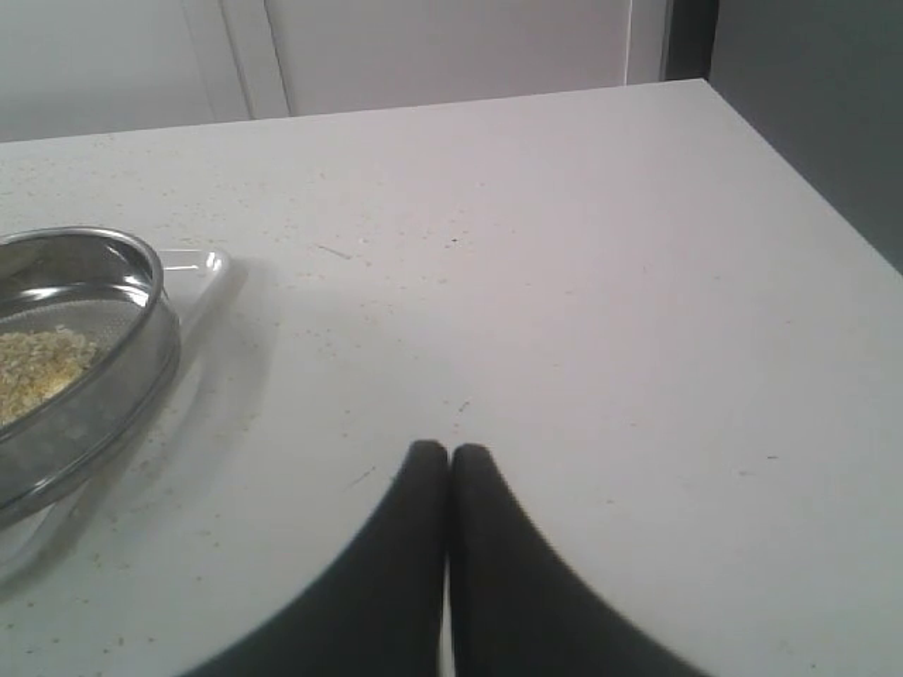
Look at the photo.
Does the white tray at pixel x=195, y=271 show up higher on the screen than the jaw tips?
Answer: Yes
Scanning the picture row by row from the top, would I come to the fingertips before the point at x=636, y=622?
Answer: Yes
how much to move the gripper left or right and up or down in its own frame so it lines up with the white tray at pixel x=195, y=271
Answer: Left 167 millimetres, down 68 millimetres
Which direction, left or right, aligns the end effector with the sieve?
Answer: Left
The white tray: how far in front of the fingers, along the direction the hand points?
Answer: 350 millimetres
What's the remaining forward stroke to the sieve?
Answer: 329 millimetres
